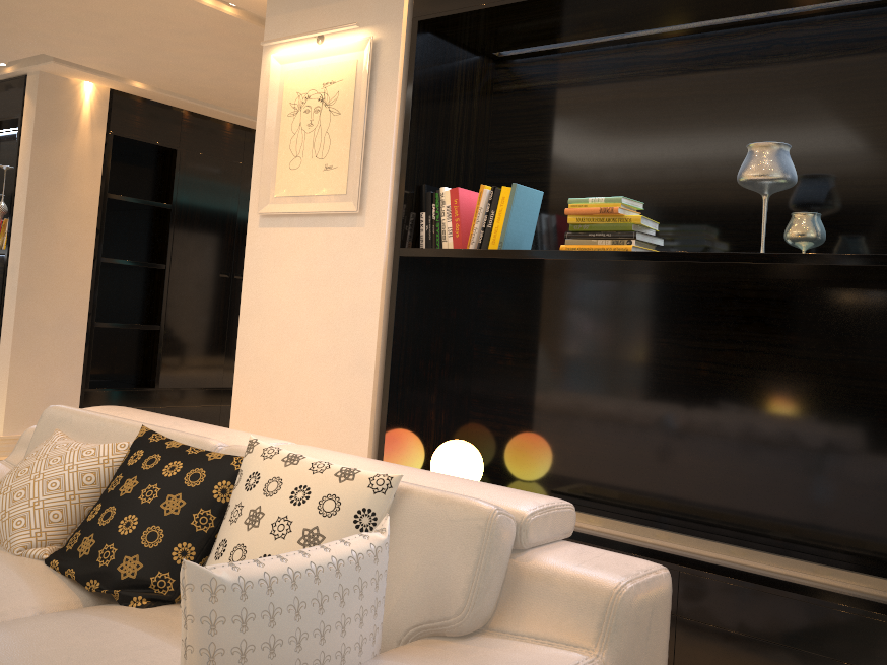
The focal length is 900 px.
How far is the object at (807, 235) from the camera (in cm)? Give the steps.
Opposite edges: (783, 233), (826, 233)
Actual size ≈ 13.3 cm
Size in the image = 826 - 783 = 43 px
Depth = focal length × actual size / size in the image = 900 × 13.3 / 43 = 278.4 cm
